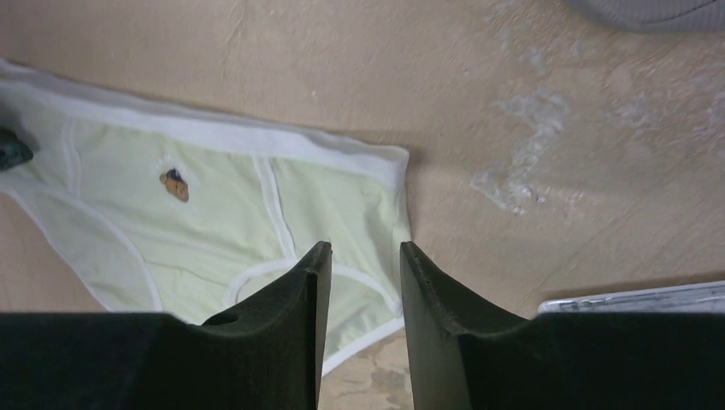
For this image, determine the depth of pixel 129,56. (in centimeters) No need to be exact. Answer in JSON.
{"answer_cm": 20}
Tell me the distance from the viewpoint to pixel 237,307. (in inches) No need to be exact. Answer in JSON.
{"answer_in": 3}
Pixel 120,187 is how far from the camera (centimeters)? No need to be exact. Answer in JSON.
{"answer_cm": 25}
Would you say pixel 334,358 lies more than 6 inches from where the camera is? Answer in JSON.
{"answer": true}
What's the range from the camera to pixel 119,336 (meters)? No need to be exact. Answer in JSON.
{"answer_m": 0.03}
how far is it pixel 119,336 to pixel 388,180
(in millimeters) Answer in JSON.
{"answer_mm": 169}
